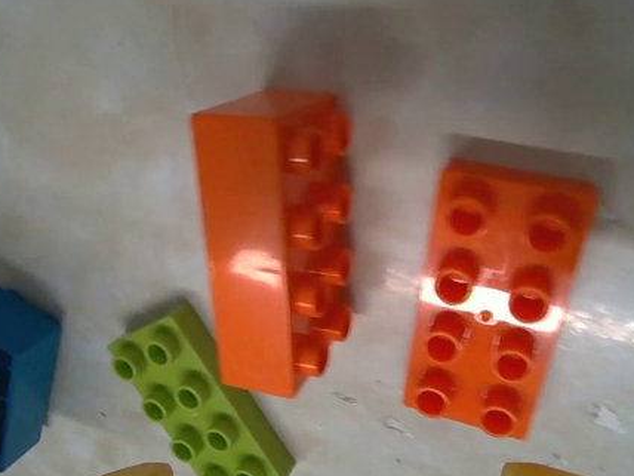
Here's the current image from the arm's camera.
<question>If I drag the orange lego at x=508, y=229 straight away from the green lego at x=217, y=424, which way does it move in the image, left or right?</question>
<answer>right</answer>
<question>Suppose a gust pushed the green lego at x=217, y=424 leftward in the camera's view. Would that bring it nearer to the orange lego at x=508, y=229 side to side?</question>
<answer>no</answer>
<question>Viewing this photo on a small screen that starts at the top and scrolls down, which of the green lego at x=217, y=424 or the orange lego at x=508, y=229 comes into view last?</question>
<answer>the green lego</answer>
